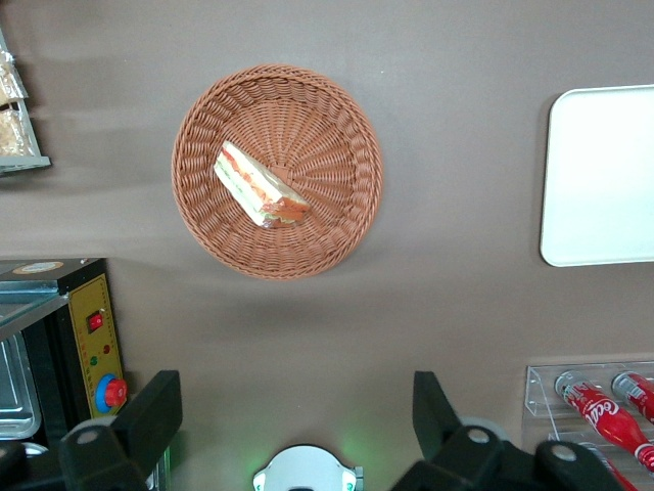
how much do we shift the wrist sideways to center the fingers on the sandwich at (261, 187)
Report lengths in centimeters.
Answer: 7.2 centimeters to the left, more or less.
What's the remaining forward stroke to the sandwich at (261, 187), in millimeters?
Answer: About 349 millimeters, forward only.
